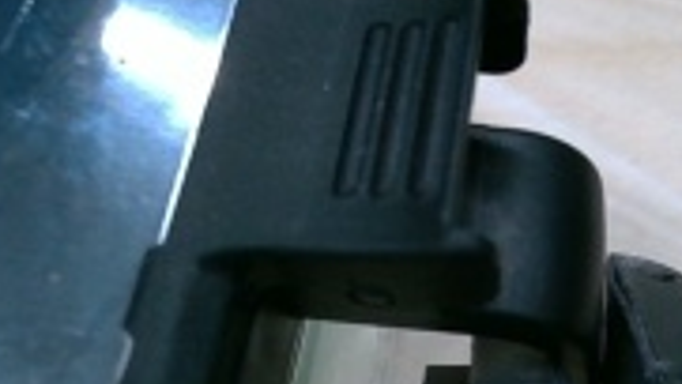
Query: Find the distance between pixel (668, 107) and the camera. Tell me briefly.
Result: Somewhere near 158mm.
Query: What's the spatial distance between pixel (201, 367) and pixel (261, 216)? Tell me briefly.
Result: It comes to 19mm.
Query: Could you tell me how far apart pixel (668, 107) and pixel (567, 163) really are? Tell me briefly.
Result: Approximately 90mm.
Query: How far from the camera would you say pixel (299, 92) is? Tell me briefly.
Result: The depth is 76mm.
